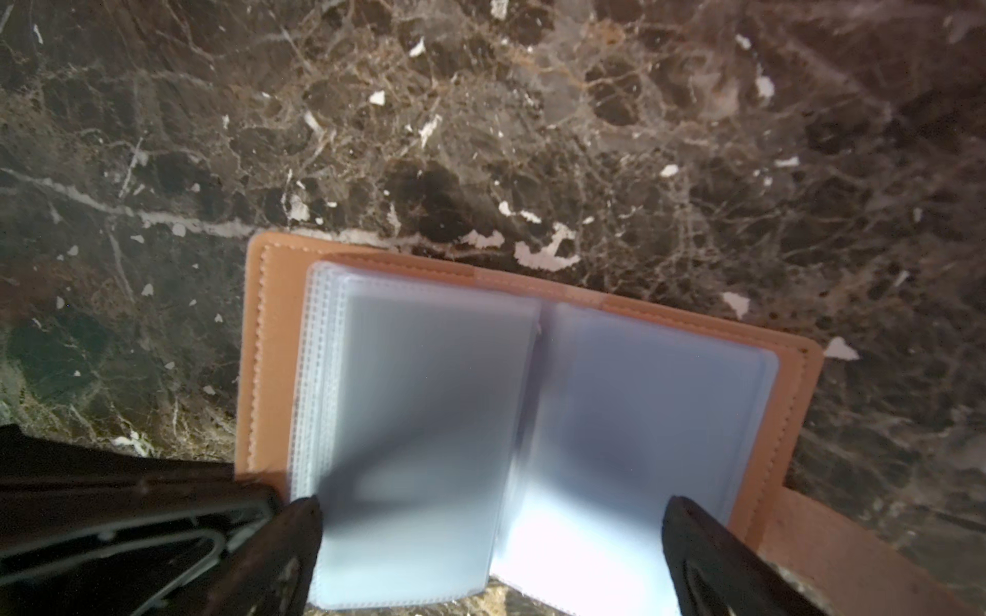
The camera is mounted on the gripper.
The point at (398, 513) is 3 cm above the counter.
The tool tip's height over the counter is 3 cm.
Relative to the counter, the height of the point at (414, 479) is 3 cm.
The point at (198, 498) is 6 cm above the counter.
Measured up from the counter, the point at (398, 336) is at 4 cm.
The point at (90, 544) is 7 cm above the counter.
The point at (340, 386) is 4 cm above the counter.
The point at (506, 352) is 2 cm above the counter.
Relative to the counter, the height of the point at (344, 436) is 4 cm.
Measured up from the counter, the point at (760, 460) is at 0 cm.
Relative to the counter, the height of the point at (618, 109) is 0 cm.
